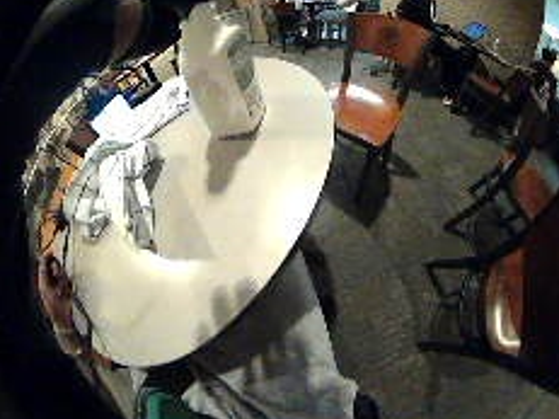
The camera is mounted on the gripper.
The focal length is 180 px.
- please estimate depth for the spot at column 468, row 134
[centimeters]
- The spot at column 468, row 134 sits about 110.8 cm away.
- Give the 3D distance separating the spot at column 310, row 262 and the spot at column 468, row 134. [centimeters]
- 198.7 cm or so.
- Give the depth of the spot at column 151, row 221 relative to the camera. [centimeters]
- It's 20.6 cm away.
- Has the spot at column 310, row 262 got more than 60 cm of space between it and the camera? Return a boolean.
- true
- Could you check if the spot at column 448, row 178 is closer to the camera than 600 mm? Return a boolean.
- false
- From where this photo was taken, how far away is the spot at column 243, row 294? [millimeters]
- Somewhere near 155 mm.
